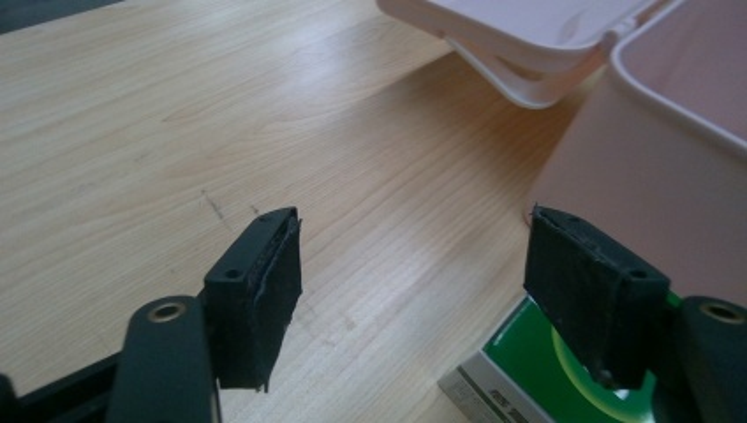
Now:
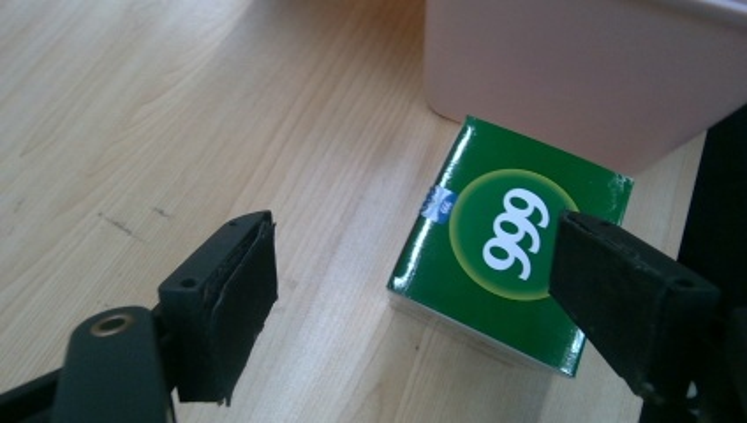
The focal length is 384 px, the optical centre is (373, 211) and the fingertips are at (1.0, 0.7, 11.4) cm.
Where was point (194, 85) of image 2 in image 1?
[326, 122]
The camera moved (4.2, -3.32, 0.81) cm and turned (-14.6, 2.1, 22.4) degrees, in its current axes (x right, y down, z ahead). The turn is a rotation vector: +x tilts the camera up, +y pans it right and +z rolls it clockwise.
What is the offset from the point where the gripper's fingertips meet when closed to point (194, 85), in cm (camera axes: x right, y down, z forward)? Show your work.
Same point in image 1: (326, 122)
Lens distortion: small
Without the rotation = (326, 122) rotated by (14.6, -2.1, -22.4) degrees = (253, 43)
Disparity in x = 253 - 194 = 59 px
Pixels from centre = 253 - 373 = -120 px
Depth = (focal length * move right - pixels from centre * move ahead) / disparity = (384 * 4.2 - (-120) * 0.81) / 59 = (1612.8 - (-97.2)) / 59 = 1710 / 59 = 29.0 cm
Right of the camera: about -13.7 cm
Down from the camera: about -9.6 cm
Offset = (right, down, depth) - fingertips = (-13.7, -9.6, 29.0) - (1.0, 0.7, 11.4) = (-14.7, -10.3, 17.6) cm
If I closed now, would that point be between the fingertips? no
